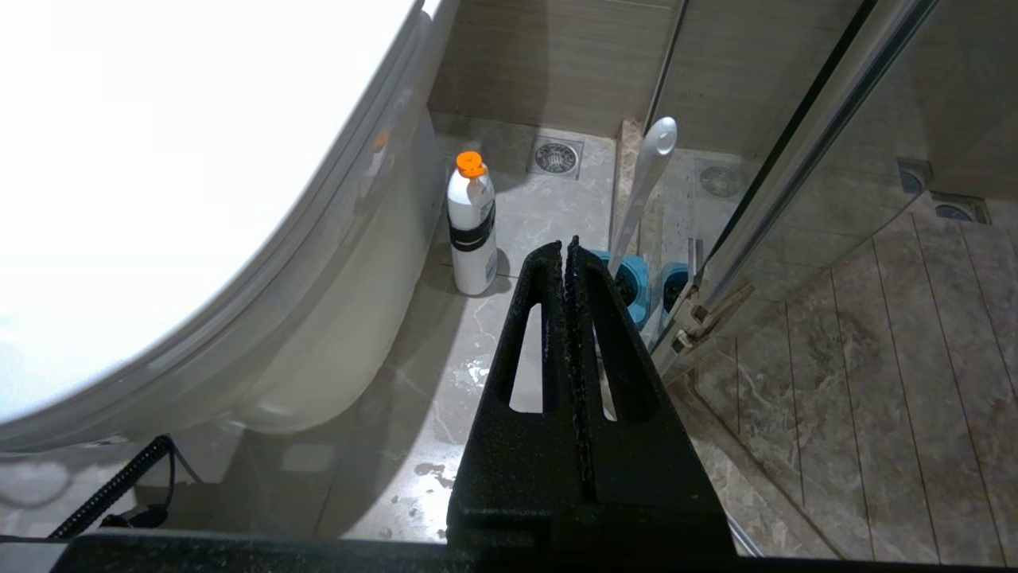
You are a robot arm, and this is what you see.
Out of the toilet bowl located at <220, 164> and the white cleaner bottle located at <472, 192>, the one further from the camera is the white cleaner bottle.
